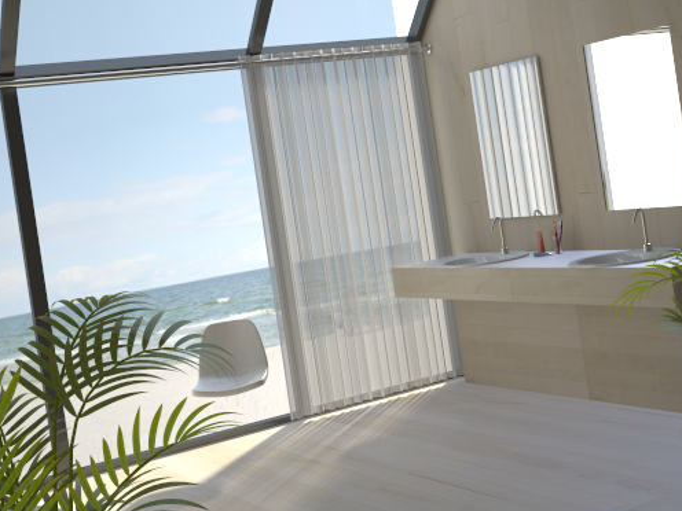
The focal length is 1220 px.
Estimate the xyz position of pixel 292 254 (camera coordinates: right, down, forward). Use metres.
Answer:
(-0.27, -0.01, 7.05)

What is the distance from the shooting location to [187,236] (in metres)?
17.2

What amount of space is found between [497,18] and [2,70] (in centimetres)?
265

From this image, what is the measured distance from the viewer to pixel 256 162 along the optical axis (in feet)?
22.8

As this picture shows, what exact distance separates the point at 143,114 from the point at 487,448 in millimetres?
12069

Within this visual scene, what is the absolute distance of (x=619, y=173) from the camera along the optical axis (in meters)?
6.07

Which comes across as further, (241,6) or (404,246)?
(241,6)

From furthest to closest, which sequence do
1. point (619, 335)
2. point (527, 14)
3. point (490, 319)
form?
point (490, 319) > point (527, 14) > point (619, 335)

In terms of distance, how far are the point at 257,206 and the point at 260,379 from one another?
11166 millimetres

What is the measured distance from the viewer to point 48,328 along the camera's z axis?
652 cm

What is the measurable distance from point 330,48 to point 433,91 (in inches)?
27.8

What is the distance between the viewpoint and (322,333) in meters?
7.08

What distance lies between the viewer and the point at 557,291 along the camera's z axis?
19.1 feet

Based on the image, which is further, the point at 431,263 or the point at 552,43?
the point at 431,263

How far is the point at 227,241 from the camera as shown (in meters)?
17.3

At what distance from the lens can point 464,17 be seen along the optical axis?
705cm

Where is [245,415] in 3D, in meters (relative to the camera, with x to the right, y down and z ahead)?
(-1.30, 2.21, 17.42)

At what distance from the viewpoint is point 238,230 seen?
56.7ft

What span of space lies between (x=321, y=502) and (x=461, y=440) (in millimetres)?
959

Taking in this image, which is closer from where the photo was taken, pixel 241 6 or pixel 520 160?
pixel 520 160

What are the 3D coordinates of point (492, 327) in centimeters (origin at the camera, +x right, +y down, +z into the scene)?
(89, 42, 708)

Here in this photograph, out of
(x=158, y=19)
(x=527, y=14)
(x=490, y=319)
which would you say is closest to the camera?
(x=527, y=14)

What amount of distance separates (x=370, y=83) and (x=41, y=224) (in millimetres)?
10215
